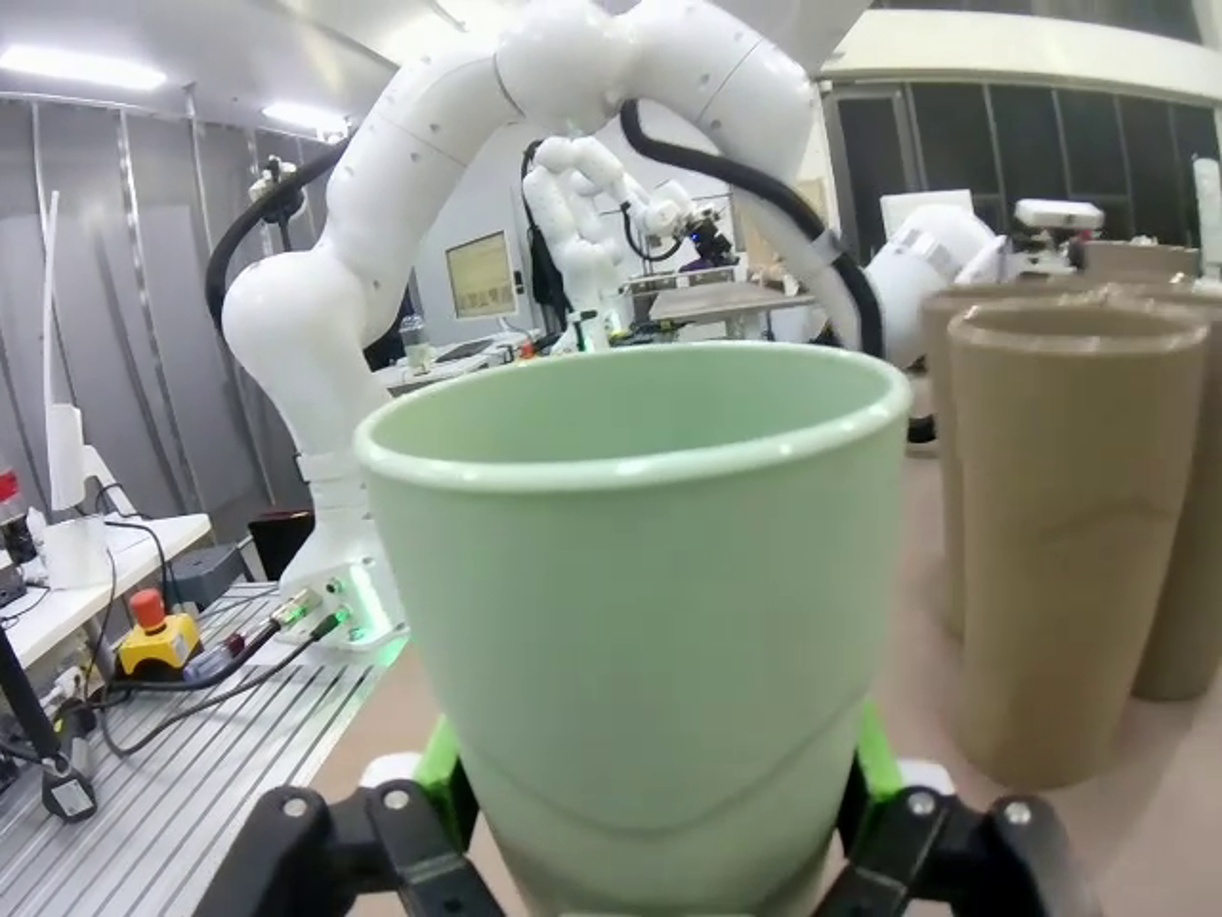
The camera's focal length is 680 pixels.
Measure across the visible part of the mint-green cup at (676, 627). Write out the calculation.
True size ≈ 5.8 cm
Edge pixels: (413, 627), (883, 627)
Apparent size = 883 − 413 = 470 px
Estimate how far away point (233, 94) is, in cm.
333.7
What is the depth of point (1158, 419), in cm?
13.9
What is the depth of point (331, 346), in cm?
55.9
